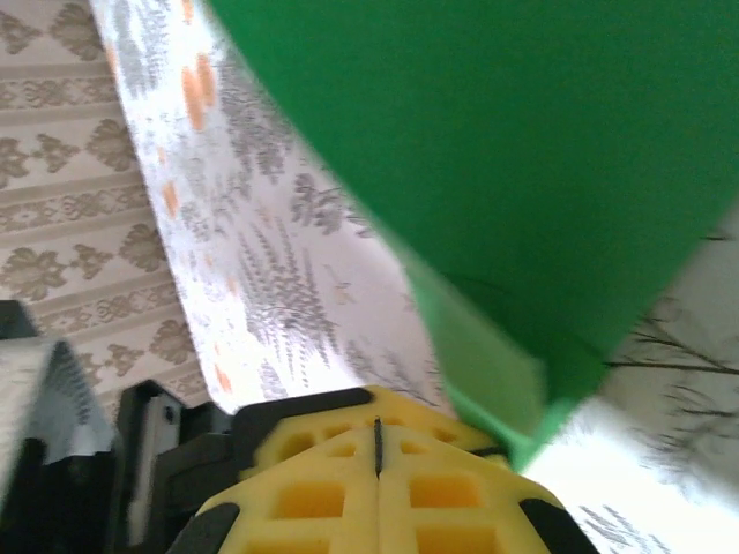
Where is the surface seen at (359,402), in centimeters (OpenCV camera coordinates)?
(-0.4, 3.5, 12.5)

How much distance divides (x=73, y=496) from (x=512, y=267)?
0.317 ft

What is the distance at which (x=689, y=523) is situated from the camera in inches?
3.25

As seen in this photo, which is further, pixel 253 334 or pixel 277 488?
pixel 253 334

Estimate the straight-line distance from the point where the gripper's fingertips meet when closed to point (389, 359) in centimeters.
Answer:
7.0

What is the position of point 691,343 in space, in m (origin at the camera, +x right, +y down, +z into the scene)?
(0.053, 0.011, 0.074)

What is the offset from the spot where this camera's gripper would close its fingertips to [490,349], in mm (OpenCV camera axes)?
(27, -18, 15)

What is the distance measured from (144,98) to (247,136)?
28.0cm

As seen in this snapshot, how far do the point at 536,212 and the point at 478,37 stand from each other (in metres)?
0.037

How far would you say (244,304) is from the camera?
1.055ft

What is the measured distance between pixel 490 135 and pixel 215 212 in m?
0.263

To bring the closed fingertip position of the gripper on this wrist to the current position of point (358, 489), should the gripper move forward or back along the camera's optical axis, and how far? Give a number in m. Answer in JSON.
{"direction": "back", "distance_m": 0.027}

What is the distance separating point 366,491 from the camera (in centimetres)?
6.5

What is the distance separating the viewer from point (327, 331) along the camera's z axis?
0.670ft

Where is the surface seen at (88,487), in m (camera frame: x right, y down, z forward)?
(-0.057, 0.042, 0.089)

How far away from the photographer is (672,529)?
0.086 meters

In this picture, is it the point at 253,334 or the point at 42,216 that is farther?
the point at 42,216

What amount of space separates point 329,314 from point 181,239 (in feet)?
1.096

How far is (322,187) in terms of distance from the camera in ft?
0.553

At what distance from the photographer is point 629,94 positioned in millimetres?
70

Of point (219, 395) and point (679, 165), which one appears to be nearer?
point (679, 165)

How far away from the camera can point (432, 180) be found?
11.2 centimetres

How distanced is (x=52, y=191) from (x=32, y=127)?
79 millimetres

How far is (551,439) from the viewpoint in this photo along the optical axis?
107 mm

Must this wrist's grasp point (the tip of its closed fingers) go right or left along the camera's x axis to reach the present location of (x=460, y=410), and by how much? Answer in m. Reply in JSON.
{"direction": "right", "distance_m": 0.024}

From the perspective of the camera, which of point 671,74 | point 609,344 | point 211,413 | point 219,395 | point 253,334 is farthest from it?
point 219,395

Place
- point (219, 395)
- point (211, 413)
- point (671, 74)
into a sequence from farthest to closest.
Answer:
point (219, 395), point (211, 413), point (671, 74)
